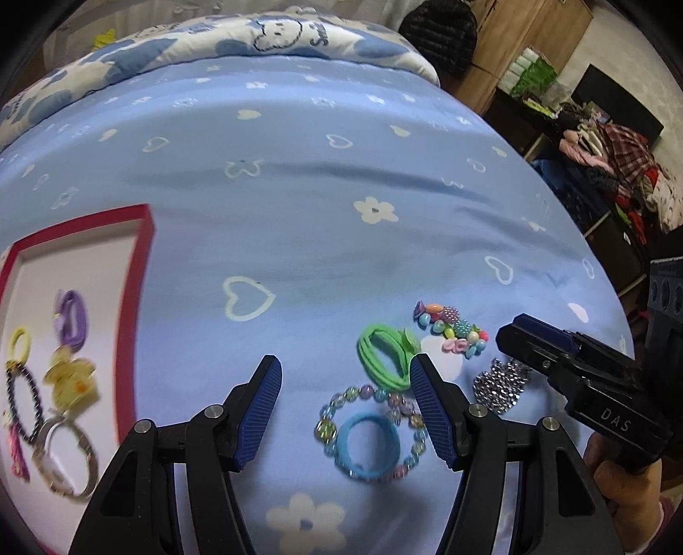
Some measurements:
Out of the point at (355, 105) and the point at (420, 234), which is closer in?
The point at (420, 234).
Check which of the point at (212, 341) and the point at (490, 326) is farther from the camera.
The point at (490, 326).
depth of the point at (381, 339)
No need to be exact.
169 mm.
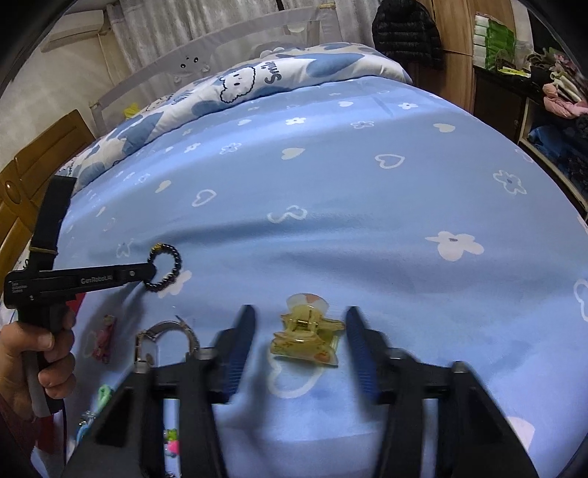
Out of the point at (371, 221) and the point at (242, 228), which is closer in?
The point at (371, 221).
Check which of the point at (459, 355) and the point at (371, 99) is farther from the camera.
The point at (371, 99).
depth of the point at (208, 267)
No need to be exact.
190 mm.
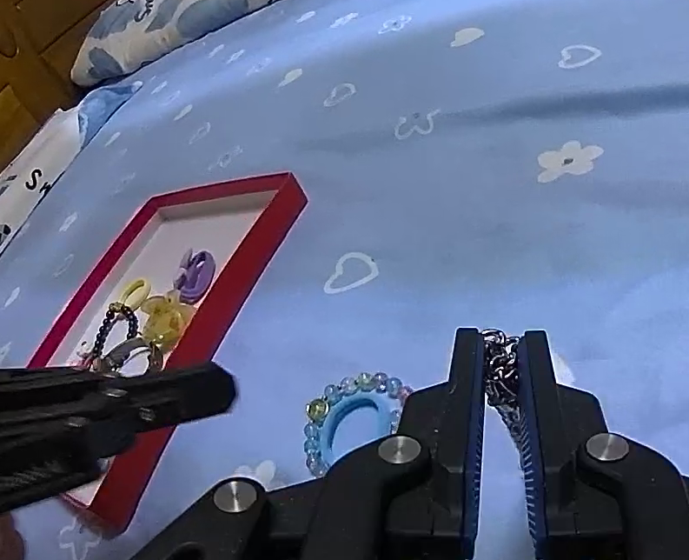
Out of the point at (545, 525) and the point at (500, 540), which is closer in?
The point at (545, 525).
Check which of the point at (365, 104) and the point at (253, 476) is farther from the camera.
The point at (365, 104).
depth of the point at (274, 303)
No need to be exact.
343 mm.
